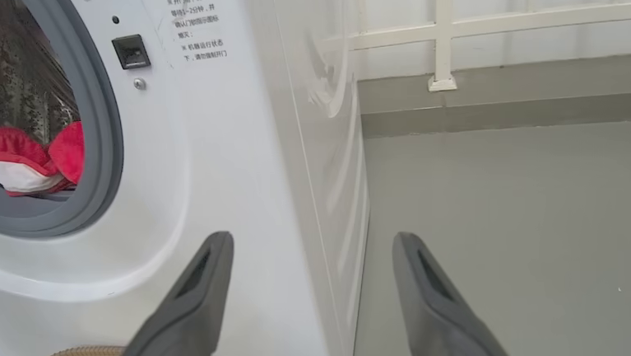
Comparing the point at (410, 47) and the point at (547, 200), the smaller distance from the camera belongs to the point at (547, 200).
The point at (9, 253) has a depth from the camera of 0.441 m.
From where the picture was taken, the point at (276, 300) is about 0.374 m away.
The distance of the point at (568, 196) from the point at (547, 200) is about 0.041 m.
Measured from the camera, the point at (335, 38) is 0.514 m away.
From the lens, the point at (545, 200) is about 0.805 m away.
